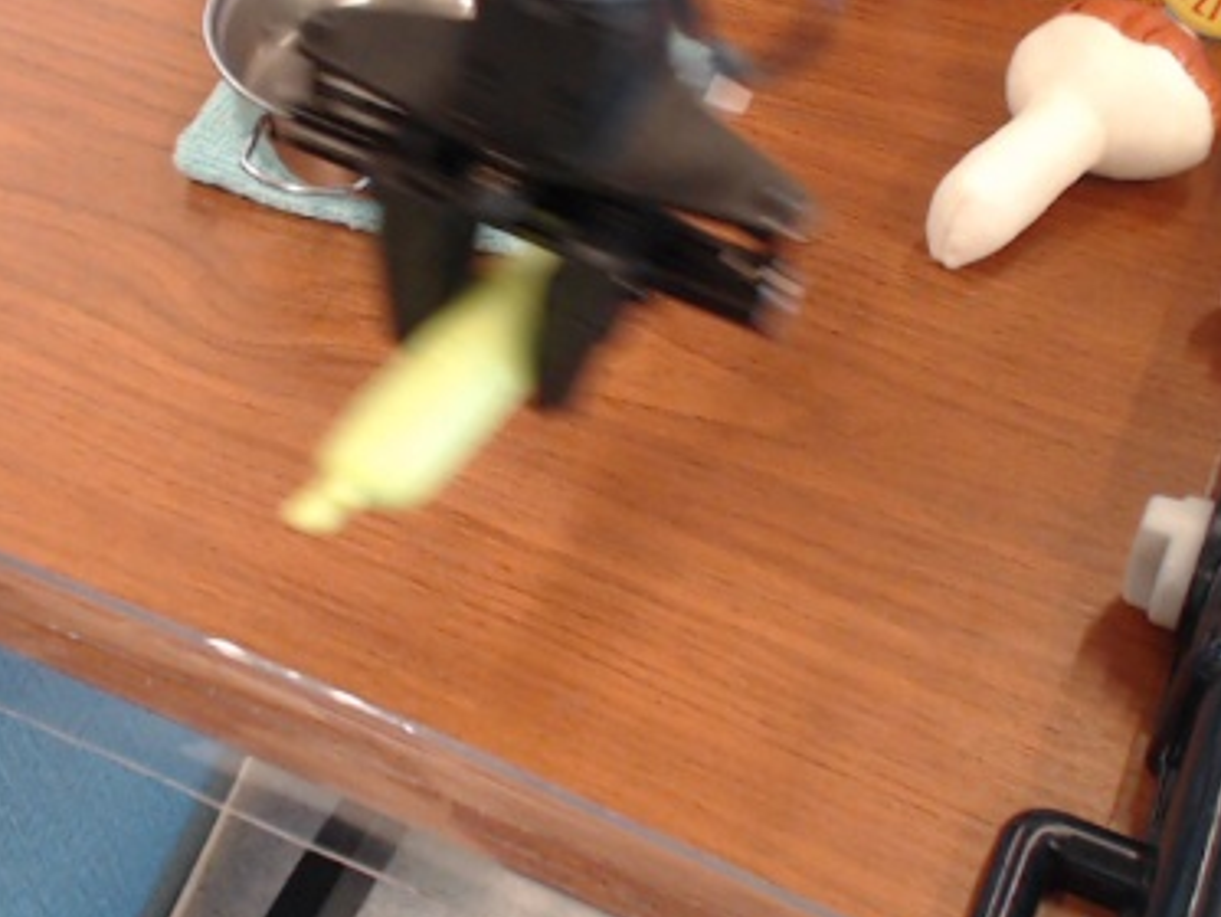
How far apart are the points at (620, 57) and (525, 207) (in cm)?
4.9
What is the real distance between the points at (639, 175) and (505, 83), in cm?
2.9
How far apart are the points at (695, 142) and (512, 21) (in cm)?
4.5
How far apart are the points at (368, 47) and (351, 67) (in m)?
0.006
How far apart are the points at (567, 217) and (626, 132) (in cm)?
2.1
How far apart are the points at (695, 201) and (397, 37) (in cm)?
6.5
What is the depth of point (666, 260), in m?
0.37
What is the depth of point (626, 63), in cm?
33.8
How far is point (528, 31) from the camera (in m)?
0.33
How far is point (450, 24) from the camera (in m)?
0.37
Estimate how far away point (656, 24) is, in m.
0.35
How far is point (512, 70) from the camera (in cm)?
34.2
